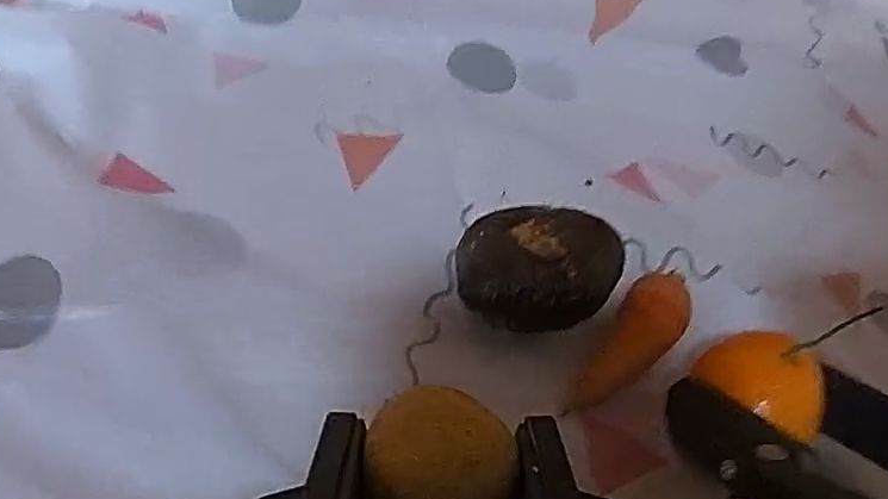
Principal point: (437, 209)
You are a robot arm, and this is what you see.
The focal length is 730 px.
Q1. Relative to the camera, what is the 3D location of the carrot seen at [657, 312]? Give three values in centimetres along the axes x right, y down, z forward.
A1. (6.3, 2.0, 20.0)

